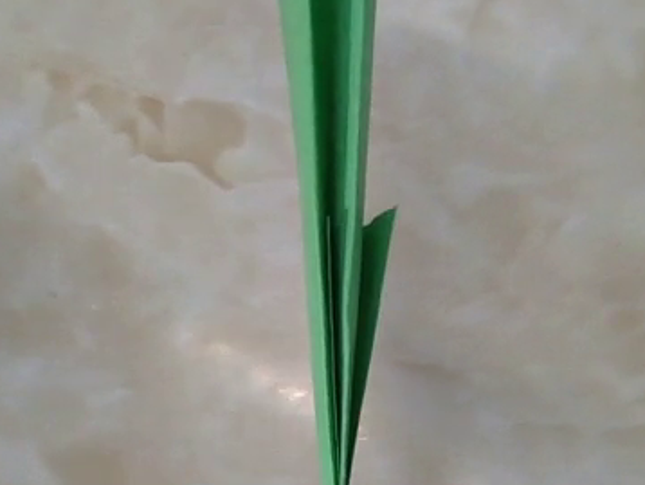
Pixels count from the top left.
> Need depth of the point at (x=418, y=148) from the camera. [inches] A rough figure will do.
9 in
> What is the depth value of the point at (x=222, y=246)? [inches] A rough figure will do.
9 in
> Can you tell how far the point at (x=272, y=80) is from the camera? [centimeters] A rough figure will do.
24 cm
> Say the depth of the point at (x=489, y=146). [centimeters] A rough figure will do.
23 cm
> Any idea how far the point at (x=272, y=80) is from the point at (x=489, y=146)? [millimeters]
76 mm
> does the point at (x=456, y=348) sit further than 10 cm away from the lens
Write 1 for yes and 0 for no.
1
